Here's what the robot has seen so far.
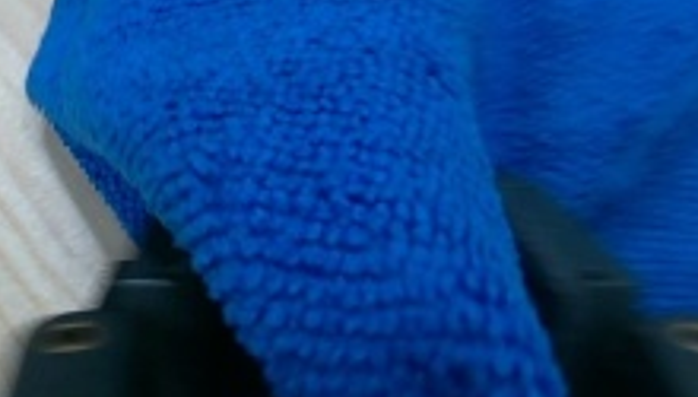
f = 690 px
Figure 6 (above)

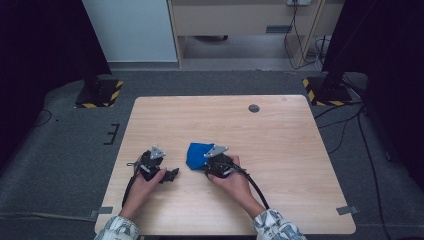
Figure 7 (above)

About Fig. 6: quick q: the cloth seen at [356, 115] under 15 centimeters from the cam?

Yes.

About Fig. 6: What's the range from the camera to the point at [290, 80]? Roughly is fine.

Roughly 7 centimeters.

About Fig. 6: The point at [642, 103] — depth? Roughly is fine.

Roughly 11 centimeters.

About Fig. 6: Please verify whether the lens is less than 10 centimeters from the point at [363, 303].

Yes.

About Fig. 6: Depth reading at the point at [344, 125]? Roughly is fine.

Roughly 7 centimeters.

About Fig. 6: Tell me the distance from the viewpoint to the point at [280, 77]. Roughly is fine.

Roughly 8 centimeters.

